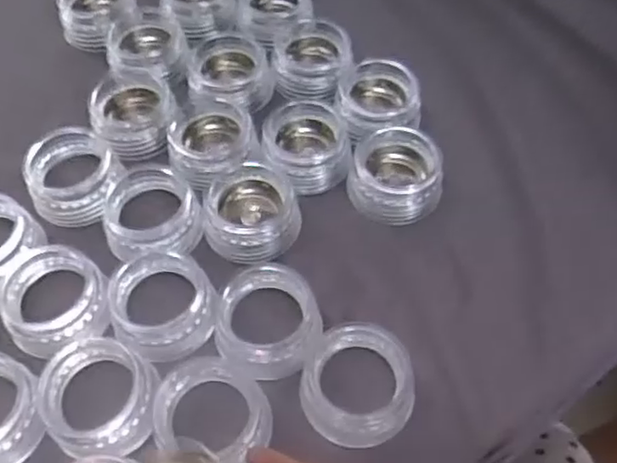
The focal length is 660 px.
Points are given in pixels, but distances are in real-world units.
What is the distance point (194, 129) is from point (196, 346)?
0.538 ft

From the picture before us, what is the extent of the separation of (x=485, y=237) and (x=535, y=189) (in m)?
0.054

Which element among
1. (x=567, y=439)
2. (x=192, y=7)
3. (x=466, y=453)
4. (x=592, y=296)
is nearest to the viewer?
(x=466, y=453)

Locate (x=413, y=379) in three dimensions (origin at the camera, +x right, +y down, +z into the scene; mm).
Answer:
(60, 85, 378)

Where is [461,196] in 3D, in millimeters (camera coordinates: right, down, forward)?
(106, -25, 459)

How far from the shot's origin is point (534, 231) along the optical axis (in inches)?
17.25

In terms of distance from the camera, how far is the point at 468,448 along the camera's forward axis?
1.211ft

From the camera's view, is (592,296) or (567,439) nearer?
(592,296)

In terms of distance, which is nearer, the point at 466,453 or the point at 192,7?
the point at 466,453

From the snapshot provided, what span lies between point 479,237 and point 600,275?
7.9 cm

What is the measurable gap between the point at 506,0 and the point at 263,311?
0.349m

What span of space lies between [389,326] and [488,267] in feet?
0.255

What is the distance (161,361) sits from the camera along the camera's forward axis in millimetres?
389

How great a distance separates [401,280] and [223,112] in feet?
0.588

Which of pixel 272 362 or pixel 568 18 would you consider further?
pixel 568 18

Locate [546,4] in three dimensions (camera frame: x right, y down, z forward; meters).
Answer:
(0.203, -0.193, 0.561)

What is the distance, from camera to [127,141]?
0.472 metres

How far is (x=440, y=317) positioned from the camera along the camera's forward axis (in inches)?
16.13

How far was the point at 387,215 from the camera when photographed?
17.53 inches

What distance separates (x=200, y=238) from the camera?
442 mm

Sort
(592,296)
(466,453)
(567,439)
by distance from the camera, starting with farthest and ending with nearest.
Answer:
1. (567,439)
2. (592,296)
3. (466,453)

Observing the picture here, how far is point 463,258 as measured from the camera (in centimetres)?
43.2

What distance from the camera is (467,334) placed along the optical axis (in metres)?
0.404
